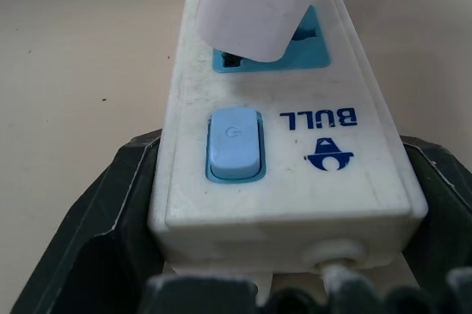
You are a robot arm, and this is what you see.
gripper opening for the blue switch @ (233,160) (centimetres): 1
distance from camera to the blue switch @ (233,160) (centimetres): 7
